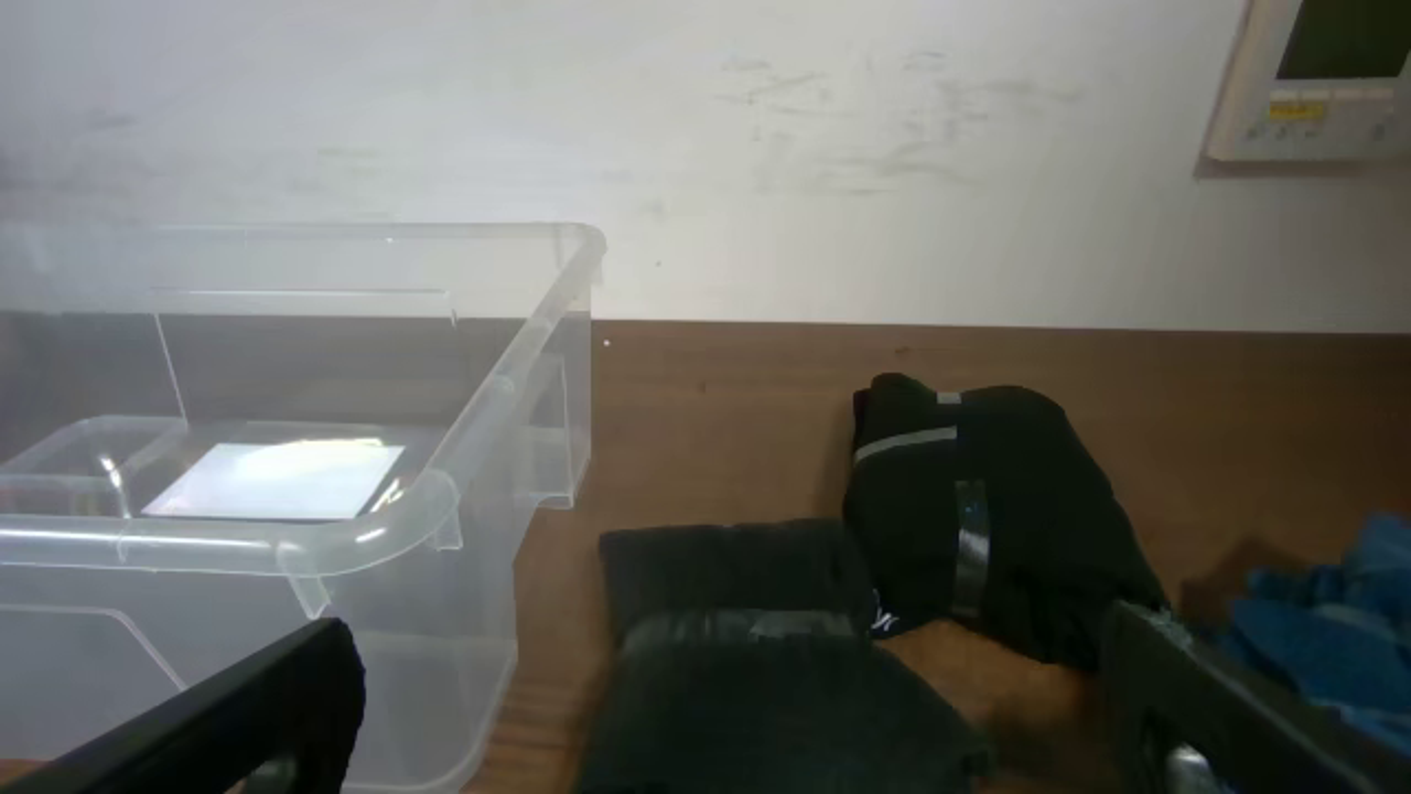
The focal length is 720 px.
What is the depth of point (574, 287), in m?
0.341
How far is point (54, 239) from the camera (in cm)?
42.4
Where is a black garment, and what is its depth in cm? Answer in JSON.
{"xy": [1061, 563], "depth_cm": 29.2}
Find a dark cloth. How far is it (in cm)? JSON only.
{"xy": [785, 565], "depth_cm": 30.9}
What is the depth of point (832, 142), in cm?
54.8
